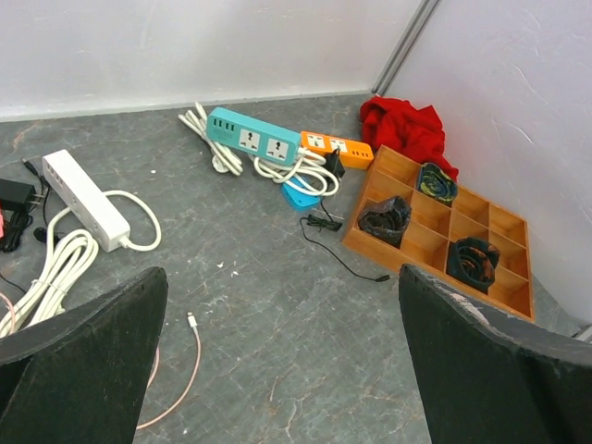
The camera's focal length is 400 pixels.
camera distance the point at [552, 314] minus the point at [99, 67] = 0.119 m.
